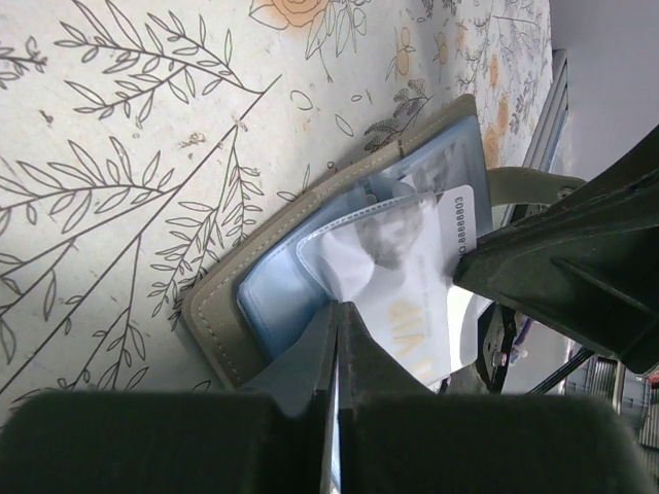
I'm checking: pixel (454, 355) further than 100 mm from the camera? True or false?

true

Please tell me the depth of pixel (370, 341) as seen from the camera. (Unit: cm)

10.4 cm

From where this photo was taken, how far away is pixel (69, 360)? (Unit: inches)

3.5 in

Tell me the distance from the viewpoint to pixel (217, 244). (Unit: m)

0.118 m

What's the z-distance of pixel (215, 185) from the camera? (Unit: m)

0.116 m

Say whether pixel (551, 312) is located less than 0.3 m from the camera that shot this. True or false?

true

